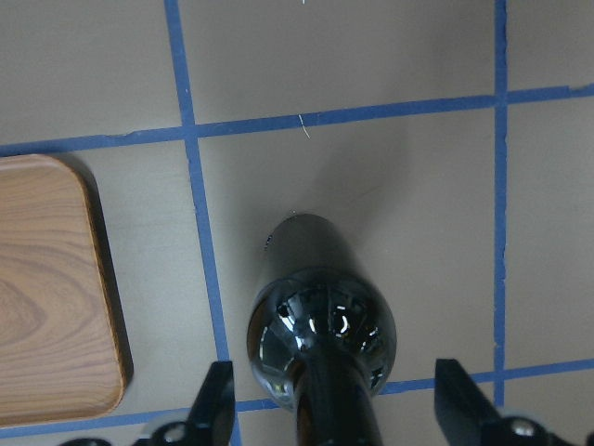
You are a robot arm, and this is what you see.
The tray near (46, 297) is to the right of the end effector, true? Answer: no
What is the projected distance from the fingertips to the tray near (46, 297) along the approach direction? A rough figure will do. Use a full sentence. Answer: Looking down the gripper's axis, the fingertips are behind the tray near (46, 297) by 19 cm.
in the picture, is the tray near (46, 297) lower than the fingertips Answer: No.
